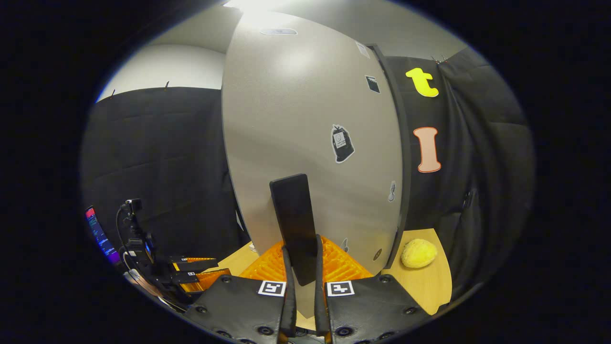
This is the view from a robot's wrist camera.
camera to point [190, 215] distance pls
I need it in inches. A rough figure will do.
Looks like 35 in.
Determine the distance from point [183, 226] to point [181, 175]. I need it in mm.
Around 444 mm, point to point.
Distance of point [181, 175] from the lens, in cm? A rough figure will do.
The depth is 88 cm.
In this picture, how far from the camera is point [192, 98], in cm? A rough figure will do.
Maybe 93 cm.
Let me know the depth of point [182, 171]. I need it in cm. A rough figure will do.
Close to 89 cm.
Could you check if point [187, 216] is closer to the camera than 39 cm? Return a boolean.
False
